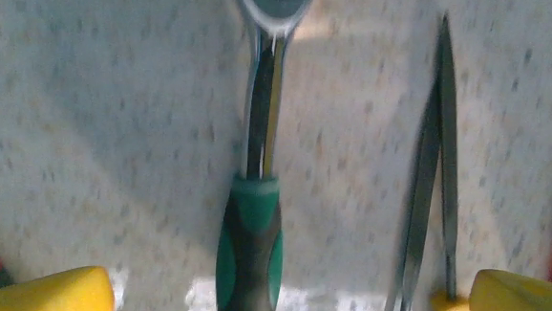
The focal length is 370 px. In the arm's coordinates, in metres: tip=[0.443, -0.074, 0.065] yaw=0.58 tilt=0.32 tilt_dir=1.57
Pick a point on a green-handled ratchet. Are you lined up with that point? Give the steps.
Green-handled ratchet: at (250, 244)
Spot straight below the gripper: (271, 230)
Gap right in the image ≈ -0.006 m
Gap up in the image ≈ -0.004 m
Image right, in the arm's axes = (cos(yaw), sin(yaw)) = (cos(0.58), sin(0.58)) = (0.836, 0.548)
Image up, in the arm's axes = (-sin(yaw), cos(yaw)) = (-0.548, 0.836)
Move = gap right * image right + gap up * image up = -0.006 * (0.836, 0.548) + (-0.004) * (-0.548, 0.836) = (-0.003, -0.007) m
New position = tip + move = (0.443, -0.074) + (-0.003, -0.007) = (0.440, -0.081) m
Distance to move = sqrt((-0.003)^2 + (-0.007)^2) = 0.008 m
Lined up (within 0.02 m)? 0.008 < 0.02, so yes
